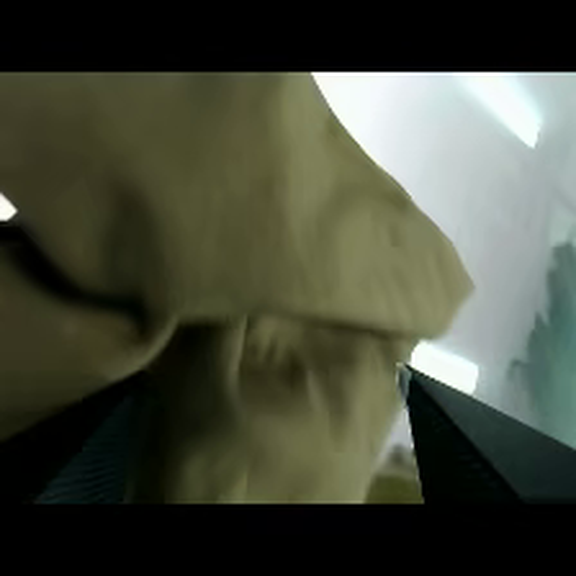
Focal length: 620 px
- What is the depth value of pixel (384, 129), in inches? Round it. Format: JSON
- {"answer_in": 14}
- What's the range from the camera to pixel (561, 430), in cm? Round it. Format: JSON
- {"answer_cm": 55}
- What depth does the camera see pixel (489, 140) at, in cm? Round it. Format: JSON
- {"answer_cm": 44}
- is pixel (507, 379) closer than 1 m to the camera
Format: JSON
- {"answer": true}
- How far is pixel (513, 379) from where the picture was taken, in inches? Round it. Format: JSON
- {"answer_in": 19}
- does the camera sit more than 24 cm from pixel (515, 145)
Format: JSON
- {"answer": true}
